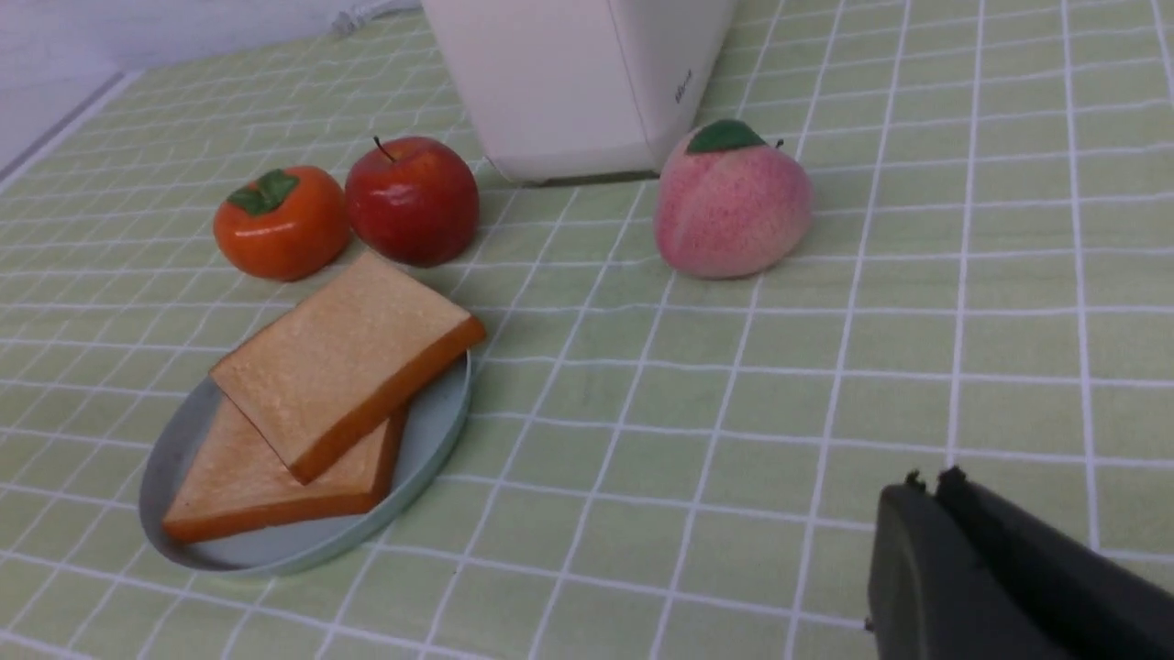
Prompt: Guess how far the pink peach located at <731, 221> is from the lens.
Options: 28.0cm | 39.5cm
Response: 39.5cm

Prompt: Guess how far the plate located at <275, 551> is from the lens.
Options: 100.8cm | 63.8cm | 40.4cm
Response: 40.4cm

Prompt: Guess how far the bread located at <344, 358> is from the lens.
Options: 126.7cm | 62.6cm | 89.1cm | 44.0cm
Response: 44.0cm

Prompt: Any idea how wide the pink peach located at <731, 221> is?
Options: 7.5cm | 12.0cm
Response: 7.5cm

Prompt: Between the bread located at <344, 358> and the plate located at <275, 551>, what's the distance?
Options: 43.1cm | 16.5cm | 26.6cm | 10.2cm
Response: 10.2cm

